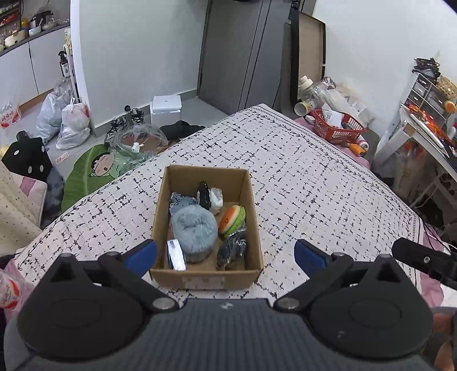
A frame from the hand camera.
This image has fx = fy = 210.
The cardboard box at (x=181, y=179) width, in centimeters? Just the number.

15.3

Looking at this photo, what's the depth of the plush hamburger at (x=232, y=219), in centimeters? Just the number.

34.7

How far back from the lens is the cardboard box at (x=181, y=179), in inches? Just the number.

15.2

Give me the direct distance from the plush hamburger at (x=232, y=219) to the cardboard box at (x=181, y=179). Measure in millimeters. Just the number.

120

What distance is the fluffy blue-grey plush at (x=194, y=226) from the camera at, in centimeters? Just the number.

32.8

